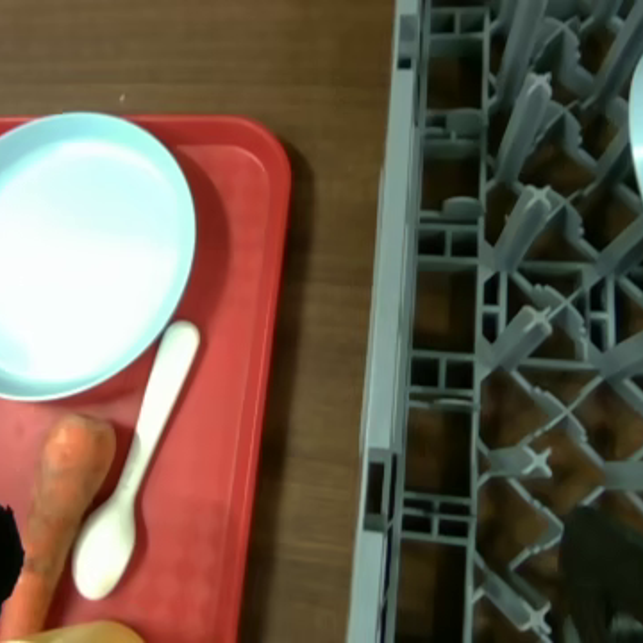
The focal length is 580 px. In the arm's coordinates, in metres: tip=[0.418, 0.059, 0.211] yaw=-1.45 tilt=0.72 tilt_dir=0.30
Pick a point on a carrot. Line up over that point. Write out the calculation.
Carrot: at (79, 449)
Where the gripper would land: (348, 500)
Gap right in the picture: about -0.134 m
Gap up in the picture: about 0.023 m
Picture right, in the arm's axes = (cos(yaw), sin(yaw)) = (cos(-1.45), sin(-1.45)) = (0.121, -0.993)
Picture up, in the arm's axes = (-sin(yaw), cos(yaw)) = (0.993, 0.121)
Move = gap right * picture right + gap up * picture up = -0.134 * (0.121, -0.993) + 0.023 * (0.993, 0.121) = (0.007, 0.136) m
New position = tip + move = (0.418, 0.059) + (0.007, 0.136) = (0.425, 0.195) m
Length of the move = sqrt(0.007^2 + 0.136^2) = 0.136 m
Already lined up (within 0.02 m)? 0.136 >= 0.02, so no
